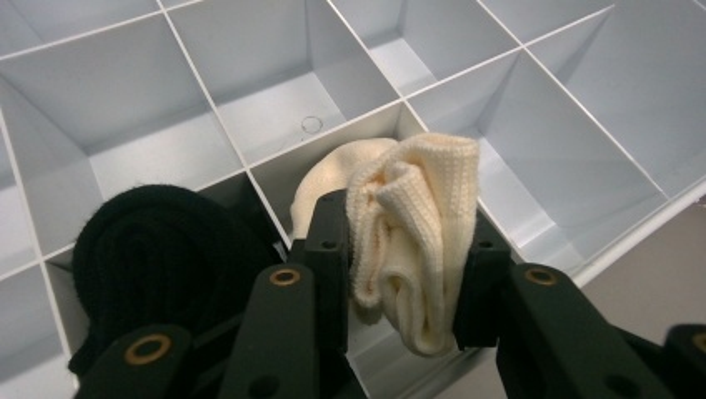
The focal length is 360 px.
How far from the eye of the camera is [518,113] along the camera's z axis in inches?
6.52

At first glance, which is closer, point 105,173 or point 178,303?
point 178,303

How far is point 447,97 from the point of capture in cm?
14.9

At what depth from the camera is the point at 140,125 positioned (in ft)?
0.577

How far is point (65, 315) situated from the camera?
96mm

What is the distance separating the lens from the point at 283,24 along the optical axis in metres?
0.171

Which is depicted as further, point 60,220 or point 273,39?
point 273,39

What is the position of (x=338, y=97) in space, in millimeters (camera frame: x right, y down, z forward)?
(-7, -52, 186)

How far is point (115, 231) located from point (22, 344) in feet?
0.320

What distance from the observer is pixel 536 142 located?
0.164 m

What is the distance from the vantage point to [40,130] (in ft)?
0.449

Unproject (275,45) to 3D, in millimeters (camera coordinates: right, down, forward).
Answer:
(-38, -77, 180)

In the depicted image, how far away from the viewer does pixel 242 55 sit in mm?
174

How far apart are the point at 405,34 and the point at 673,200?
0.161 m

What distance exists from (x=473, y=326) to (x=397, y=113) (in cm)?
8.5

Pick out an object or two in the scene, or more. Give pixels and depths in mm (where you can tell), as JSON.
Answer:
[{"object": "stowed black sock", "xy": [157, 250], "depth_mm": 80}, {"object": "cream sock", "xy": [408, 225]}]

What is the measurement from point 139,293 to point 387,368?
0.326 ft

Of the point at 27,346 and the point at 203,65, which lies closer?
the point at 27,346
